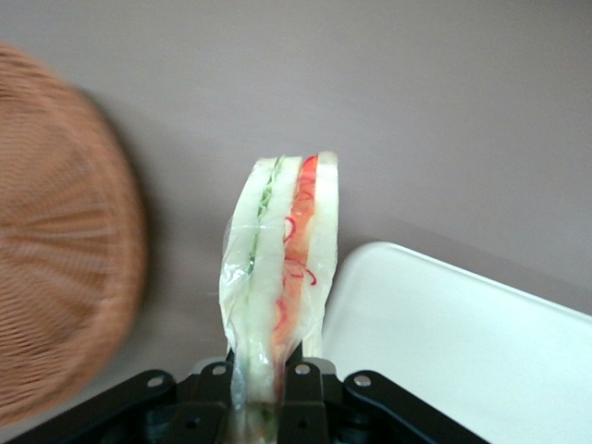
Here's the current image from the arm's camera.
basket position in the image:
55,241
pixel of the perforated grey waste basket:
not visible
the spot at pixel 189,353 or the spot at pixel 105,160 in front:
the spot at pixel 105,160
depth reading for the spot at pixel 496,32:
11 inches
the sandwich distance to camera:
5 inches
